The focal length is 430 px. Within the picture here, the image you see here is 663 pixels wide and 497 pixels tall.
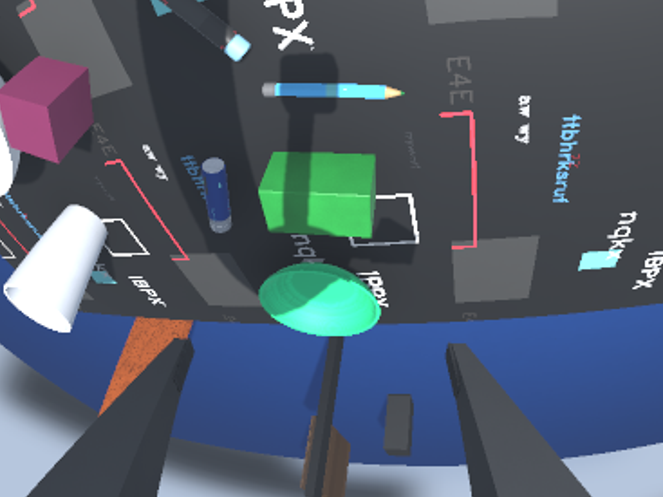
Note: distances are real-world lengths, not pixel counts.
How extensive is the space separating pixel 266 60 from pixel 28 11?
0.618 feet

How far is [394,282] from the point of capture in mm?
391

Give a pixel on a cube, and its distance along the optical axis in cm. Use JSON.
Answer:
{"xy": [46, 107], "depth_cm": 22.2}

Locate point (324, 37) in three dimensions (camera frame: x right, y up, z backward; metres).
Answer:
(-0.005, 0.118, -0.220)

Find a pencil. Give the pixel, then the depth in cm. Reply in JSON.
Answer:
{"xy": [329, 91], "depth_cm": 23.9}

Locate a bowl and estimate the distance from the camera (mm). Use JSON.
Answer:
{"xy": [320, 300], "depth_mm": 426}

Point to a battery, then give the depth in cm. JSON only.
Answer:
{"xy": [215, 194], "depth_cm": 30.9}

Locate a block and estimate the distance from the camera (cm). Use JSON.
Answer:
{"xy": [320, 194], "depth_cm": 26.0}

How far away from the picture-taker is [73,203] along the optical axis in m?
0.377

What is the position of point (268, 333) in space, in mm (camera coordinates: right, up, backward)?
(-302, -405, -2003)

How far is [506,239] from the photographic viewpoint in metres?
0.325

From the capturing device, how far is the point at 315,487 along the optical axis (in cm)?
140.2

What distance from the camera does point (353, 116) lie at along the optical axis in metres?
0.260

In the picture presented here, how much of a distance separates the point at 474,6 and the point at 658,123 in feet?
0.498

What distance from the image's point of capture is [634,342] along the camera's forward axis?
5.538 ft

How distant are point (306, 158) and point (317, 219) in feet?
0.141

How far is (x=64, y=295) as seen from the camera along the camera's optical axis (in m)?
0.330

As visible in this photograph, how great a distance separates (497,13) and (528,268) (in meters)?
0.229

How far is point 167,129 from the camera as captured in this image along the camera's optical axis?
0.289 m

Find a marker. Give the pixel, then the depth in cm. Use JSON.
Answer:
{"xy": [181, 2], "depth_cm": 20.0}
